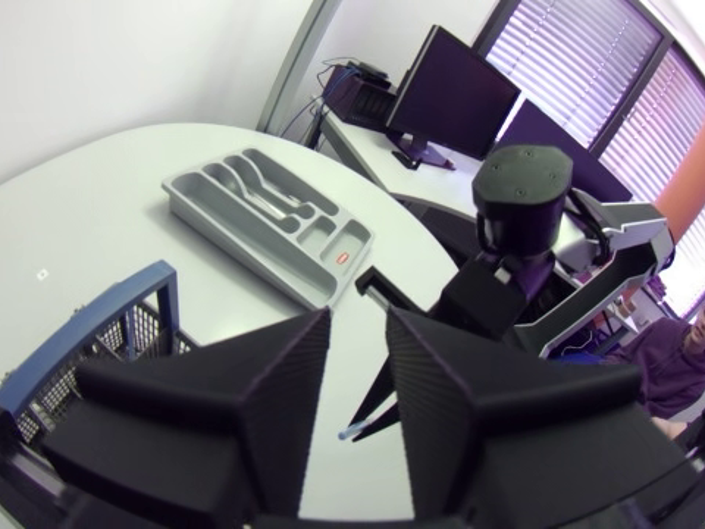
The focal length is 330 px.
Question: Work out how far the point at <285, 282> is from the camera's viewpoint.
A) 19.2 inches B) 8.8 inches
Answer: A) 19.2 inches

Question: What's the z-distance of the point at <542, 137> from the camera?
A) 100.5 inches B) 177.7 inches C) 56.9 inches
Answer: C) 56.9 inches

Question: Does the point at <132, 301> sit beyond the 18 inches mark from the camera?
A) Yes B) No
Answer: B) No

Question: depth from camera for the point at <260, 169>
A) 43.2 inches B) 18.3 inches C) 28.1 inches D) 66.4 inches
Answer: C) 28.1 inches

